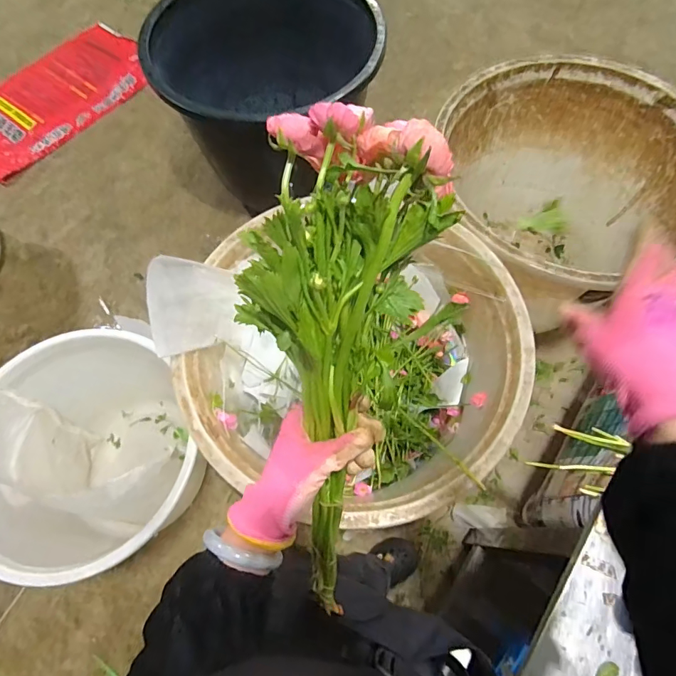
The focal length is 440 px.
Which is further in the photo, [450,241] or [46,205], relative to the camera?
[46,205]

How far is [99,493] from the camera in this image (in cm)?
90.2

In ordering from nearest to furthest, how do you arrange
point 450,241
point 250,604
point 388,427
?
point 250,604
point 450,241
point 388,427

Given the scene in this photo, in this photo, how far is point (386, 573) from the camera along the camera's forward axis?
3.869 feet

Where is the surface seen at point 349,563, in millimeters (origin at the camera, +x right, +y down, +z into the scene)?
(26, 537, 1058)

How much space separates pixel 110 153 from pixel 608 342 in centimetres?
211.0

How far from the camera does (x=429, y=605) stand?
1.243 meters

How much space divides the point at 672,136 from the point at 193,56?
1.455 metres

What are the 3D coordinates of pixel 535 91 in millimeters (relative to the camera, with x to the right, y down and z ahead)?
(605, -755, 1360)

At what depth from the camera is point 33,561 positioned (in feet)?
3.611

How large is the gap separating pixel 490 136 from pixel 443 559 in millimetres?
1323

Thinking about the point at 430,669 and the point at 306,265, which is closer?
the point at 306,265

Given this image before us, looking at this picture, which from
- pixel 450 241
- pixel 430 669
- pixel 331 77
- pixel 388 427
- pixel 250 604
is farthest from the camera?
pixel 331 77

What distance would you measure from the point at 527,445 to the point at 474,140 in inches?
38.11

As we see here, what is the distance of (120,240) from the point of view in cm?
170.3

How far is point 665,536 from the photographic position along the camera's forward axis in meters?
0.265

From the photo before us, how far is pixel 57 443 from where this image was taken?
1.224m

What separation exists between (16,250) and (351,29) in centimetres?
147.4

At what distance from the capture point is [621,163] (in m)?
1.463

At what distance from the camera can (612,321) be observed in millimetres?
316

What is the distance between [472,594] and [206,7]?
1769mm

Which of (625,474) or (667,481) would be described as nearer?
(667,481)

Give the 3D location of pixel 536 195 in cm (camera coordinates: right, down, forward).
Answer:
(76.8, -55.3, 172.0)
